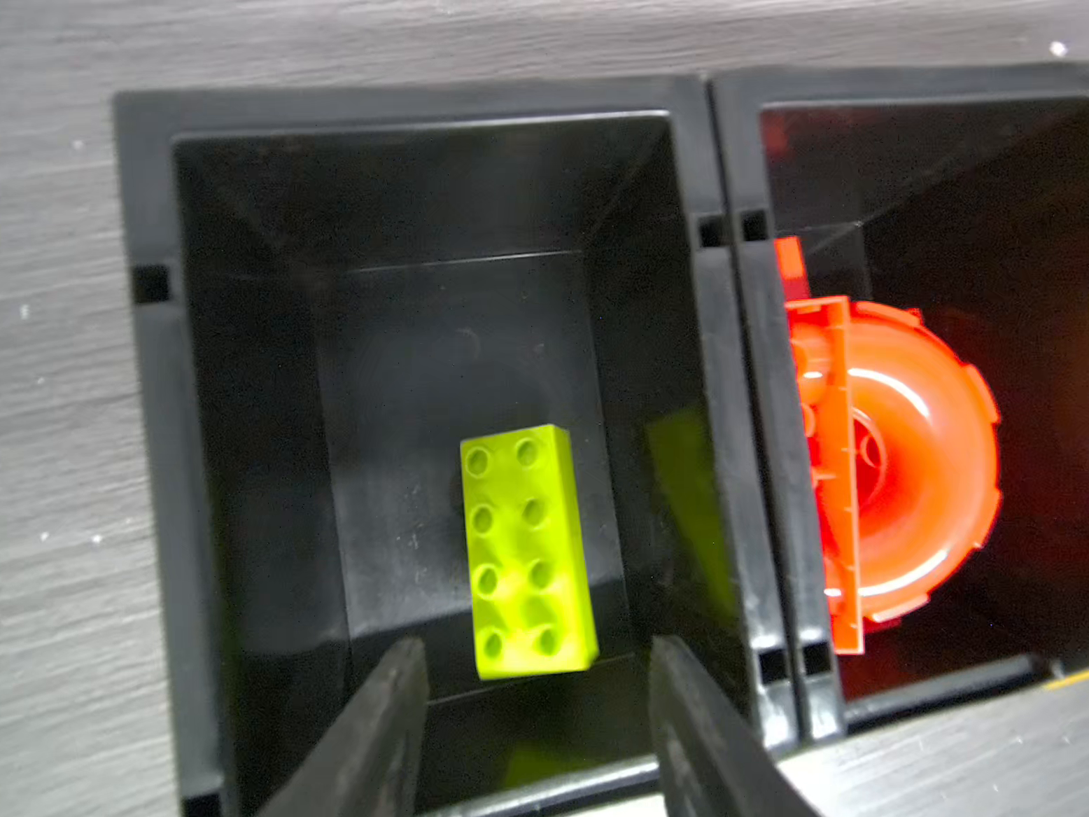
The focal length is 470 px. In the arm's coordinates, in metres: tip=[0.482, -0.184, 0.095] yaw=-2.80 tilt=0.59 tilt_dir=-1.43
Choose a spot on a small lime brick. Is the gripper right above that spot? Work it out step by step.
Small lime brick: at (523, 526)
Where the gripper would land: (510, 615)
Offset right in the image ~ 0.004 m
Offset up in the image ~ 0.022 m
Image right, in the arm's axes = (cos(yaw), sin(yaw)) = (cos(-2.80), sin(-2.80)) = (-0.942, -0.335)
Image up, in the arm's axes = (-sin(yaw), cos(yaw)) = (0.335, -0.942)
Move = offset right * image right + offset up * image up = 0.004 * (-0.942, -0.335) + 0.022 * (0.335, -0.942) = (0.004, -0.022) m
Goal = tip + move = (0.482, -0.184) + (0.004, -0.022) = (0.486, -0.206) m
Distance to move = sqrt(0.004**2 + (-0.022)**2) = 0.022 m
Lined up (within 0.02 m)? 0.022 >= 0.02, so no
